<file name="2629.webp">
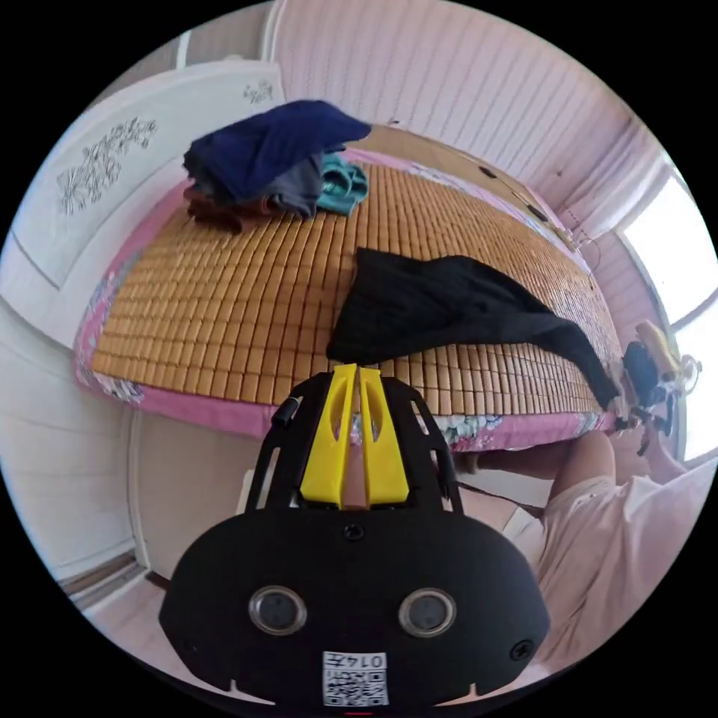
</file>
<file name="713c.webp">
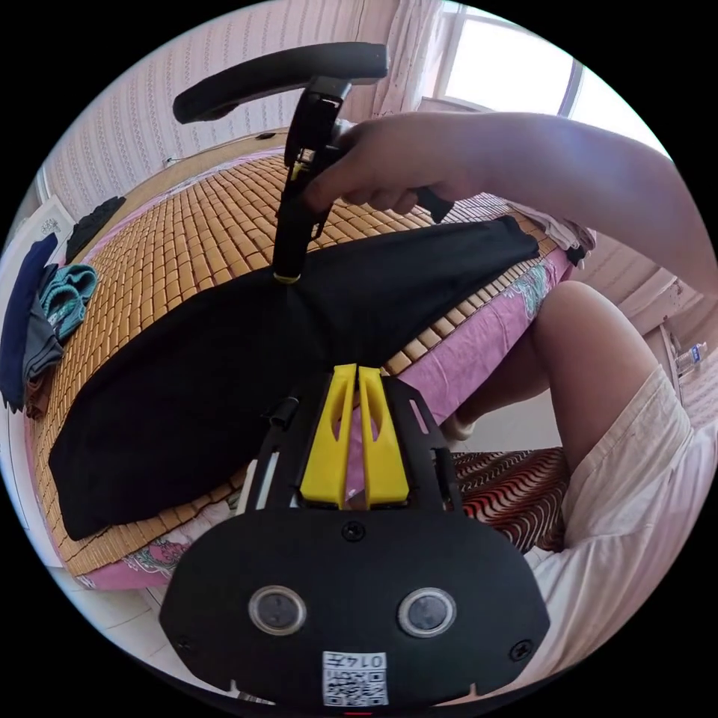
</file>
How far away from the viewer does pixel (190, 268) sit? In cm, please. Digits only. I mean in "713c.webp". 31.5
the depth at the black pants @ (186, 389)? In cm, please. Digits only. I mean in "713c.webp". 20.9
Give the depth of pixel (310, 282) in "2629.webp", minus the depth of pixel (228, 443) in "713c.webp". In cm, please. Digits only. 26.3
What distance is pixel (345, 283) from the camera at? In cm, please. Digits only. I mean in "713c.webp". 30.1
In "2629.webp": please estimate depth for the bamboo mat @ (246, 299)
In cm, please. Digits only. 42.5
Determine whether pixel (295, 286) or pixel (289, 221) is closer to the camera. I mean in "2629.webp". pixel (295, 286)
